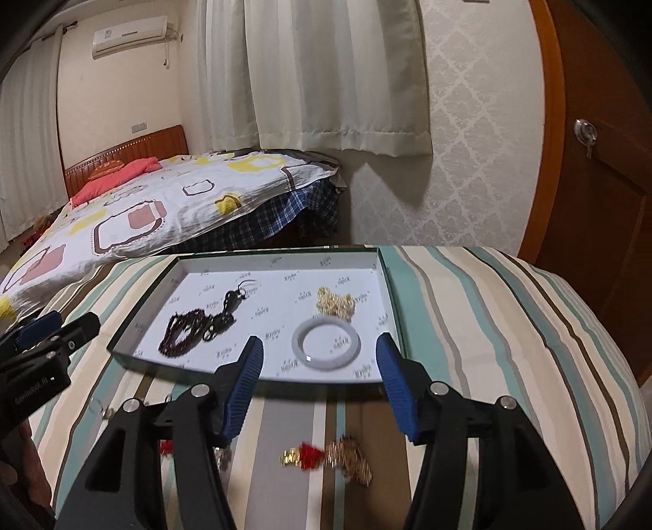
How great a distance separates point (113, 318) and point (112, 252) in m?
0.323

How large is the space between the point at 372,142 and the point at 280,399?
0.745 meters

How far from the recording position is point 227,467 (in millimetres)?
152

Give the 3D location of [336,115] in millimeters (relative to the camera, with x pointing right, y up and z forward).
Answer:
(67, 577, 741)

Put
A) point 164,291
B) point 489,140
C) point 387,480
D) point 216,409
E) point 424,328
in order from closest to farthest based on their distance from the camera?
point 216,409 < point 387,480 < point 424,328 < point 164,291 < point 489,140

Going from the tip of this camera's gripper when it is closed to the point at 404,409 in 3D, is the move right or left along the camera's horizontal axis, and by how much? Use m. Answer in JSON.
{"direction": "right", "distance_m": 0.029}

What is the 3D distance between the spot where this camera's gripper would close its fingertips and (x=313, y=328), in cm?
14.8

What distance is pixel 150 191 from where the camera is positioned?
82.4 centimetres

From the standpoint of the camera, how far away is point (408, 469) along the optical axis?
0.471ft

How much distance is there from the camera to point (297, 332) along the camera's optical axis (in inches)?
10.27

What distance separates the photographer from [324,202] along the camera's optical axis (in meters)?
0.978

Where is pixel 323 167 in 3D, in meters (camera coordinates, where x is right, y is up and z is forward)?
(0.023, 0.427, 0.888)

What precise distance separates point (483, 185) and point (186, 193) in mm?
932

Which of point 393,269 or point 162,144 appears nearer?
point 393,269

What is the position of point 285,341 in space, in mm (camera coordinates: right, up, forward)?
(-35, -68, 264)

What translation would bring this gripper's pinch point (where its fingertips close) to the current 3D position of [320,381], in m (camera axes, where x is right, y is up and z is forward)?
(0.001, -0.043, 0.054)

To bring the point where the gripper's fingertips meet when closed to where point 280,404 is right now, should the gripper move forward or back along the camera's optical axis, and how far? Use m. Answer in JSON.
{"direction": "forward", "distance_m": 0.075}

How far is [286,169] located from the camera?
2.725 ft

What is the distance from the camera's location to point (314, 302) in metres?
0.311

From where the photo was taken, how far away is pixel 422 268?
1.181 feet

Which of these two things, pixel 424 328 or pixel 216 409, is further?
pixel 424 328

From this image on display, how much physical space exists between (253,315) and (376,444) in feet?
0.671

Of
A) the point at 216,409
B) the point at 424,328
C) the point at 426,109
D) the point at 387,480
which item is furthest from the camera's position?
the point at 426,109

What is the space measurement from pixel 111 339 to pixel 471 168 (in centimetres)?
86.7

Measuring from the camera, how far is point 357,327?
0.273 m

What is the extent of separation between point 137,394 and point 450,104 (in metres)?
0.902

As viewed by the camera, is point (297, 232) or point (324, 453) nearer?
point (324, 453)
